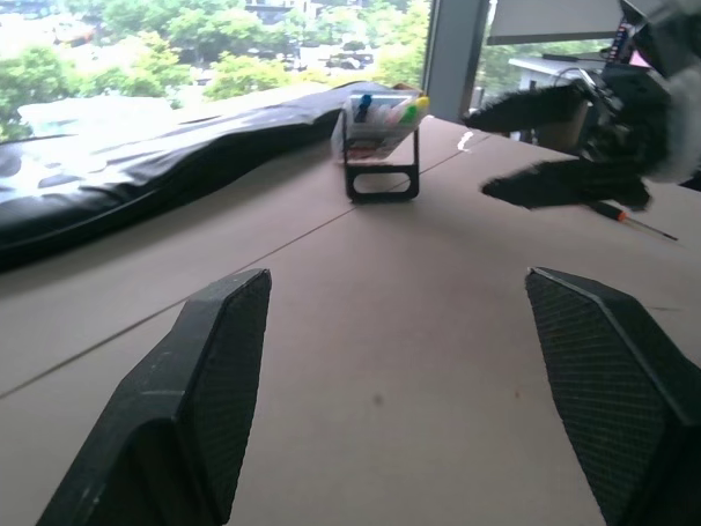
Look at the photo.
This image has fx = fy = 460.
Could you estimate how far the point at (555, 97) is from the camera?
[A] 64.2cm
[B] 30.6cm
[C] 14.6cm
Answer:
[B] 30.6cm
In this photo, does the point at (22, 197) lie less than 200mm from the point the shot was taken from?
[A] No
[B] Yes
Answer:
[A] No
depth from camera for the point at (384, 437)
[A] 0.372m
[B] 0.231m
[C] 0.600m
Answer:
[B] 0.231m
